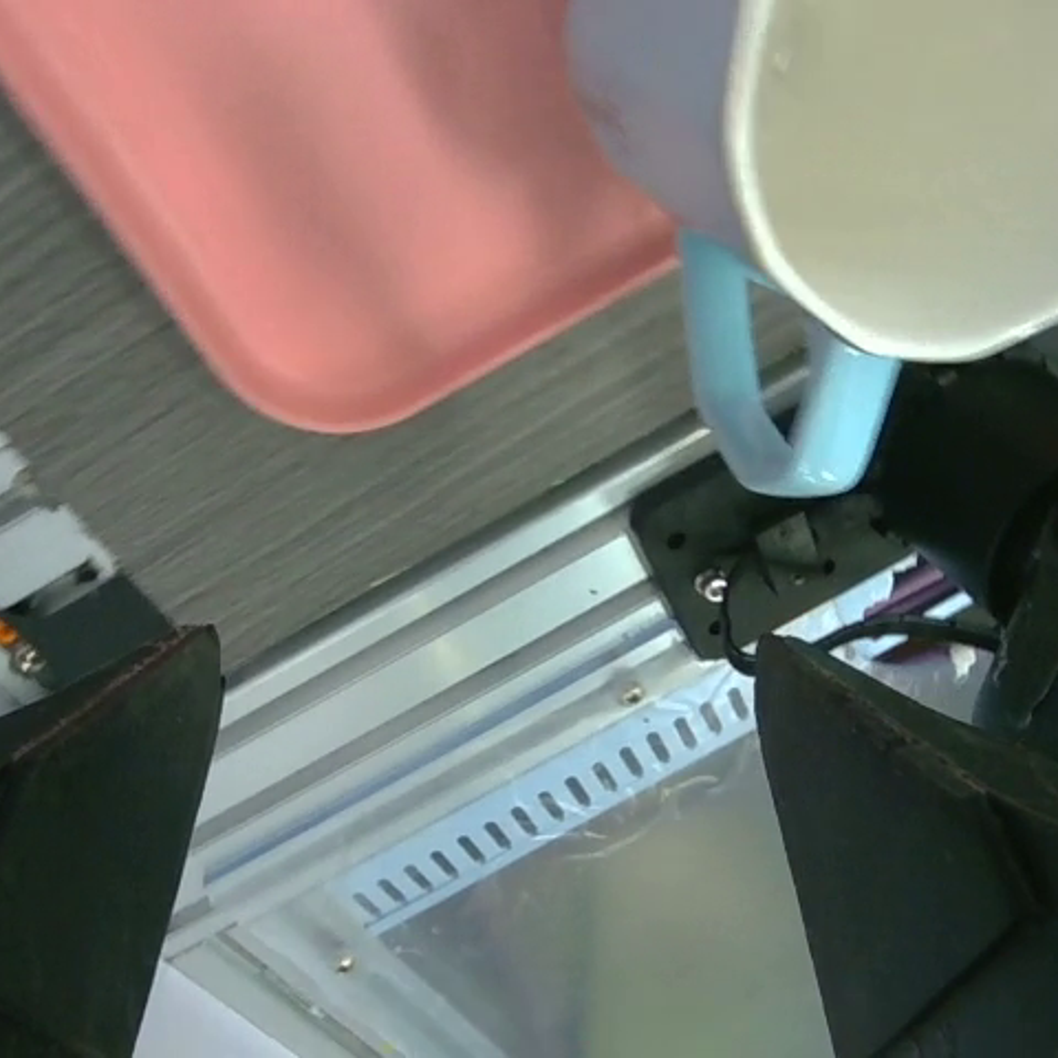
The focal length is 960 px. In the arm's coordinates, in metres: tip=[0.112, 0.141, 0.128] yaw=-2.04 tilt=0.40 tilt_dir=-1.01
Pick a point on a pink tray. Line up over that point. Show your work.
Pink tray: pixel (375, 219)
Spot straight below the gripper: (398, 383)
Error right in the image ≈ -0.002 m
Error up in the image ≈ 0.040 m
Image right, in the arm's axes = (cos(yaw), sin(yaw)) = (cos(-2.04), sin(-2.04)) = (-0.452, -0.892)
Image up, in the arm's axes = (-sin(yaw), cos(yaw)) = (0.892, -0.452)
Move = error right × image right + error up × image up = -0.002 × (-0.452, -0.892) + 0.040 × (0.892, -0.452) = (0.037, -0.016) m
Goal = tip + move = (0.112, 0.141) + (0.037, -0.016) = (0.149, 0.125) m
Distance to move = √(0.037² + (-0.016)²) = 0.040 m
Lined up to begin with (within 0.02 m)? 0.040 ≥ 0.02, so no
